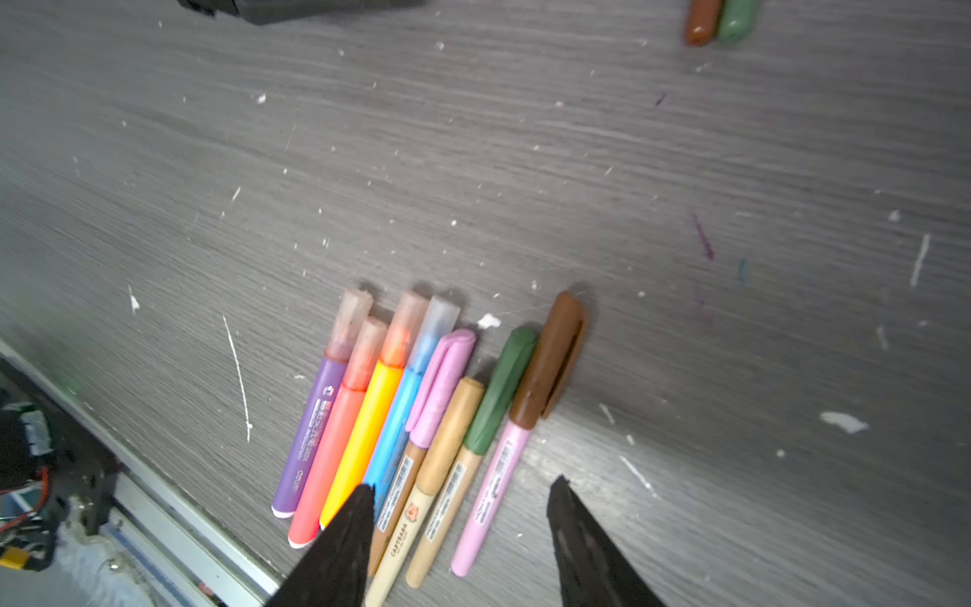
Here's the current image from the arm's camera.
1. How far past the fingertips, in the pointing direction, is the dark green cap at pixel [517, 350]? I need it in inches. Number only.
2.4
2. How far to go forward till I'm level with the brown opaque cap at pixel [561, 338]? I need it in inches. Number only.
2.4
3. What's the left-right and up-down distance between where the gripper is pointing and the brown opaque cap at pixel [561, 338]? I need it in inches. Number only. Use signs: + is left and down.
(-1.7, -0.4)
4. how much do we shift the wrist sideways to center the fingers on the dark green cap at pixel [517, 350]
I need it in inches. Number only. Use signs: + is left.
-0.9
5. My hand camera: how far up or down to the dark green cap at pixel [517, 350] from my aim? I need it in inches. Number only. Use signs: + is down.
-0.2
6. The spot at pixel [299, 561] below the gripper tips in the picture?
yes
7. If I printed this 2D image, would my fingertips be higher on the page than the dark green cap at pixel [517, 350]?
no
